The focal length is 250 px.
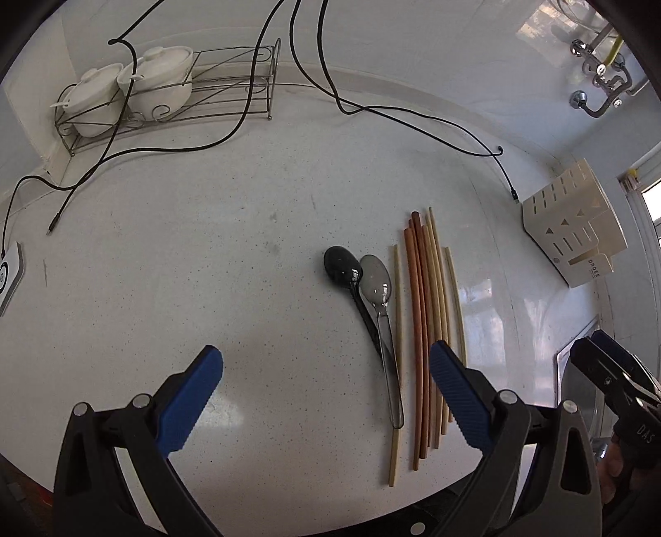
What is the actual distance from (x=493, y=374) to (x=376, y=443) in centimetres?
16.5

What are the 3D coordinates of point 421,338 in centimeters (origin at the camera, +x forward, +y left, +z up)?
(22.5, -9.0, -5.9)

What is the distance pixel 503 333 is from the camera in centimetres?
26.0

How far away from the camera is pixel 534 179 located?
42.3 centimetres

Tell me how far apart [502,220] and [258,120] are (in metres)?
0.381

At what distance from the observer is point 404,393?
21.1cm

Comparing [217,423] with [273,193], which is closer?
[217,423]

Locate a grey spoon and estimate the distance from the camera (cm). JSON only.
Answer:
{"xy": [375, 285], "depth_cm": 23.4}

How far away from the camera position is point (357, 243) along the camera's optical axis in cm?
24.4

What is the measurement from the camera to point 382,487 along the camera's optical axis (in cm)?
17.7

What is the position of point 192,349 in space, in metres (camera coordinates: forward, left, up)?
(0.180, 0.109, -0.059)

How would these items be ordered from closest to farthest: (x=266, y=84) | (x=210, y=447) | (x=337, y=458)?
(x=210, y=447), (x=337, y=458), (x=266, y=84)

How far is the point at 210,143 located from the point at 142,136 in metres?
0.105

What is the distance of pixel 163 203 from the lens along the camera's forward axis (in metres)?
0.208

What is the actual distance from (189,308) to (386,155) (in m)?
0.284

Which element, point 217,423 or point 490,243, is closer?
point 217,423

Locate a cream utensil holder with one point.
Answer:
(578, 235)

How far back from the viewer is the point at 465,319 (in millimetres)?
250

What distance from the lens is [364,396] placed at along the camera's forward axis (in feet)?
0.663

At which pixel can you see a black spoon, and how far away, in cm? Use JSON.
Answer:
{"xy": [343, 267], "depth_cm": 22.3}
